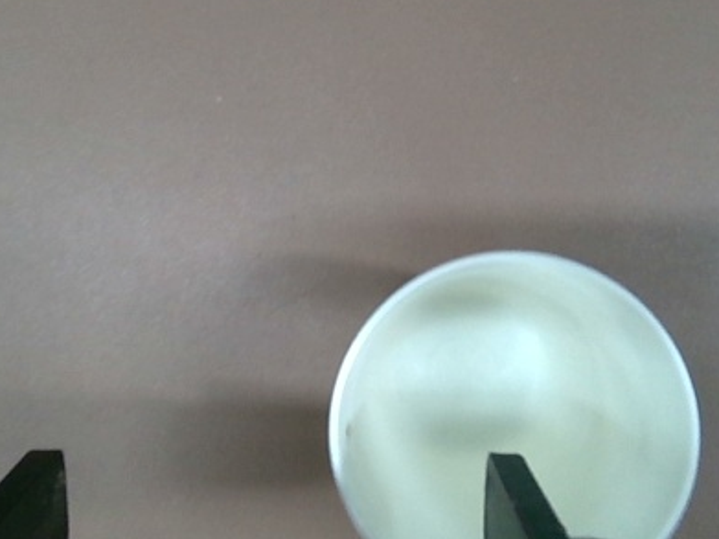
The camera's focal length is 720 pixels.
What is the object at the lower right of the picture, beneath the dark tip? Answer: It is a round white bowl or cup, seen from above.
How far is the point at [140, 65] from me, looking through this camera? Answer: 9.4 inches
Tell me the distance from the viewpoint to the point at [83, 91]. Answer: 9.4 inches
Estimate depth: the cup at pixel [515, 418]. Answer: 9.2 inches
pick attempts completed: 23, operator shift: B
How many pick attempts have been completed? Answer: 23 pick attempts have been completed.
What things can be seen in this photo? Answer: A white bowl or cup, dark gripper fingertips and a brownish surface.
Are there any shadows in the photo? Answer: Yes, there are soft shadows in the photo.
